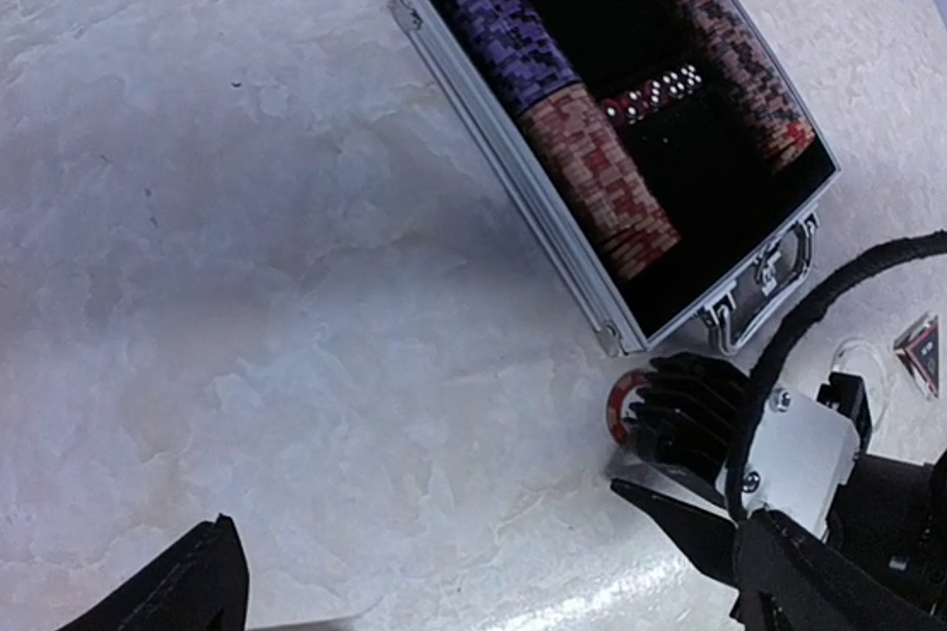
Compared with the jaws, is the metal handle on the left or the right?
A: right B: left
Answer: A
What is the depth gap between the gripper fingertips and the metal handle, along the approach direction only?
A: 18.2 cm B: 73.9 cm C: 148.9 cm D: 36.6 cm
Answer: A
